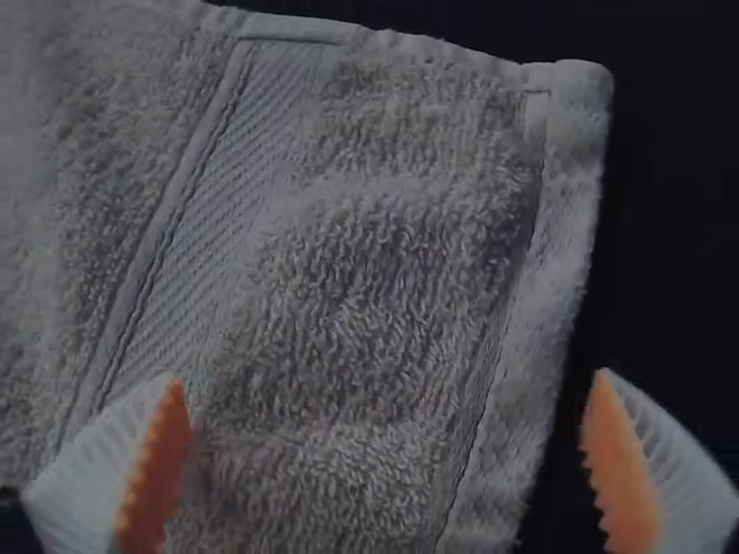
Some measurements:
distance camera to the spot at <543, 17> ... 13.0 centimeters
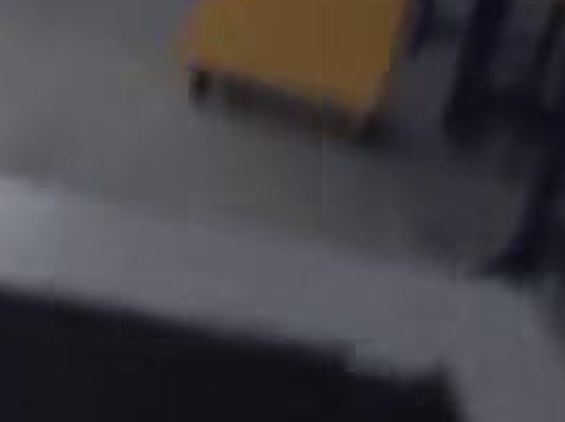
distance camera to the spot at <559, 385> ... 91.0 centimeters
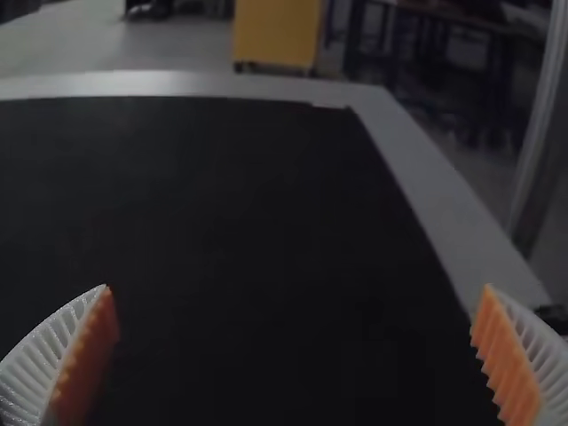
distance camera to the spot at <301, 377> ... 31.9 centimeters
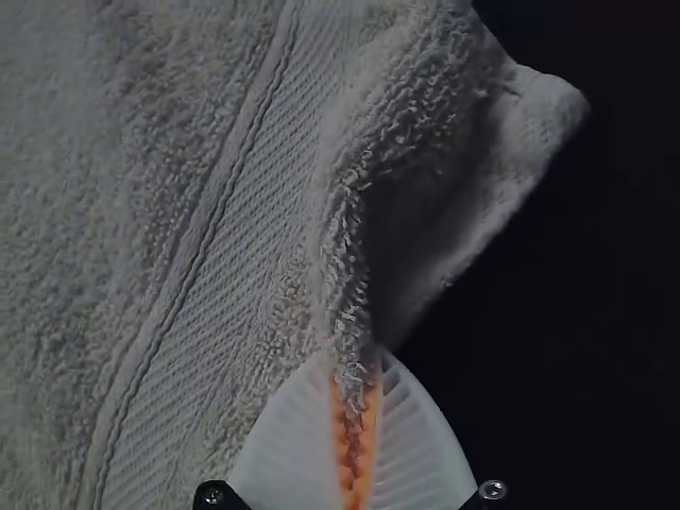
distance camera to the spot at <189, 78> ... 13.0 centimeters
